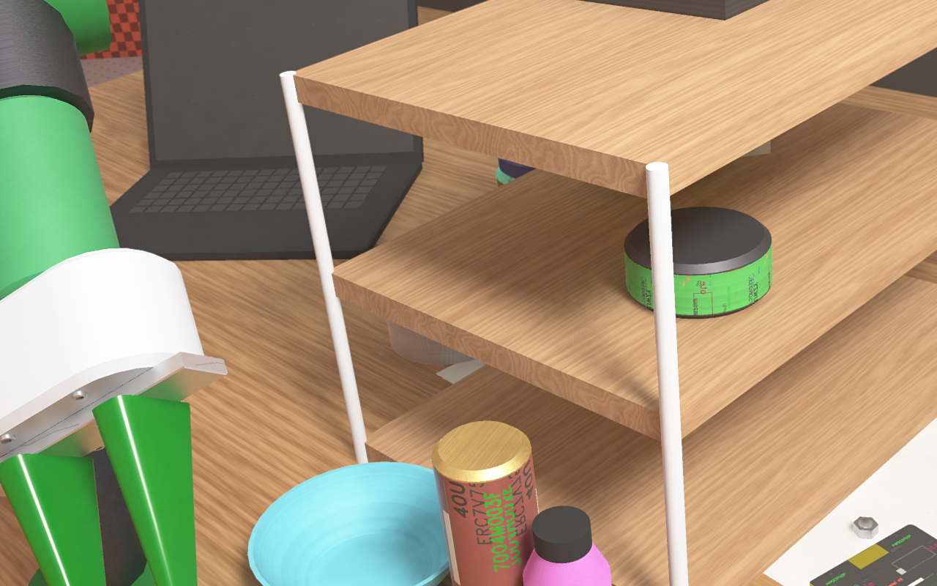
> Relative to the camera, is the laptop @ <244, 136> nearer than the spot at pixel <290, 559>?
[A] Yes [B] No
B
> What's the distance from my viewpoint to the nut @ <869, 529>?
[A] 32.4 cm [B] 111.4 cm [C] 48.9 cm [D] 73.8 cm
D
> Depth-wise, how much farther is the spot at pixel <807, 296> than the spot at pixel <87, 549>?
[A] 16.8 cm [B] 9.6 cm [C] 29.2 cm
C
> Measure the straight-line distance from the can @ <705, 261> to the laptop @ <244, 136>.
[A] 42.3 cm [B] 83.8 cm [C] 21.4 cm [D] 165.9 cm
B
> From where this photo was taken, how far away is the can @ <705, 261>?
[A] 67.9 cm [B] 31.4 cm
A
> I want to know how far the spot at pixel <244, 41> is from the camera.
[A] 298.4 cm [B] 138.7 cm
B
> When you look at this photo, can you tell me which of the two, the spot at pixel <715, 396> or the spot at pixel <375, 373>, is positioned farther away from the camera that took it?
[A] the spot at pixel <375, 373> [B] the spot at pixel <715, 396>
A
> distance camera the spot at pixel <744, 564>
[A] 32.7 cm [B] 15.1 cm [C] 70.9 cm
C
